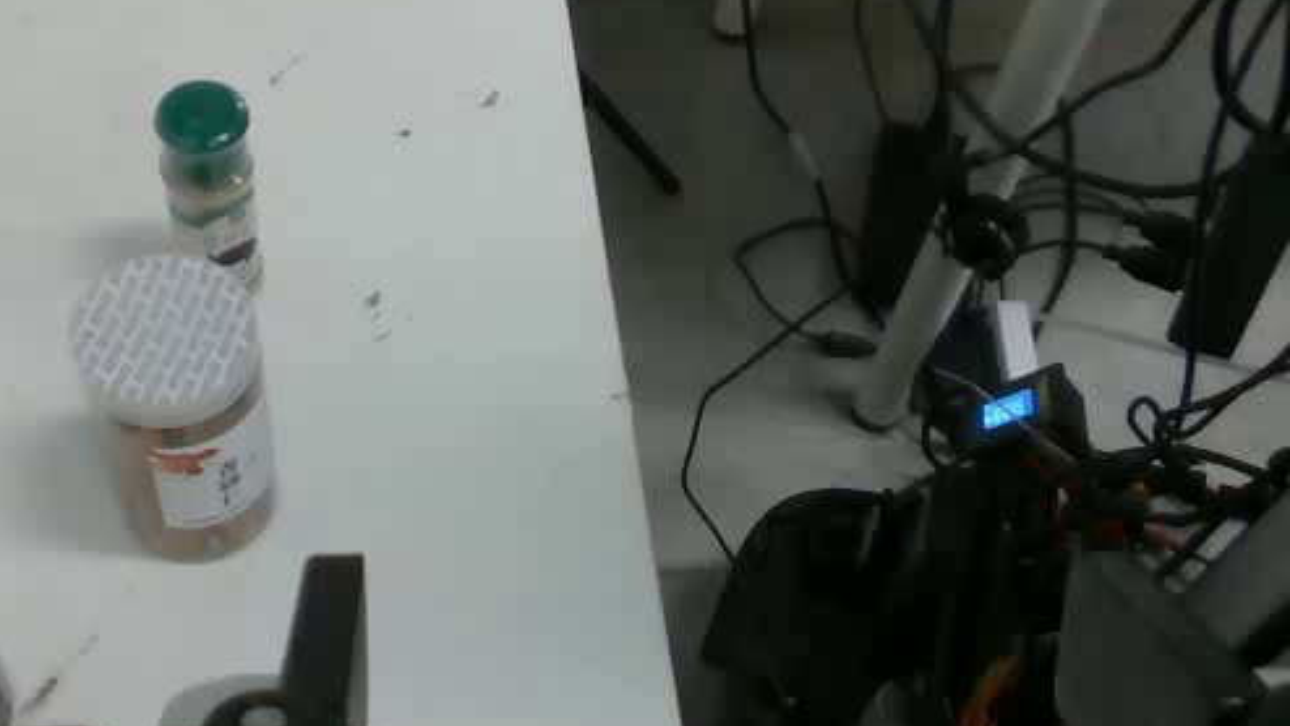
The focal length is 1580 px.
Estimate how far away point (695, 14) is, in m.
1.639
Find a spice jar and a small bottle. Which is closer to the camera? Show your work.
Spice jar: at (168, 353), depth ≈ 53.3 cm
Small bottle: at (202, 124), depth ≈ 60.9 cm
Compare the depths: 53.3 < 60.9
Closer: spice jar
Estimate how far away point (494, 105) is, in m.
0.756
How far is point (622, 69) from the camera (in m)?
1.599
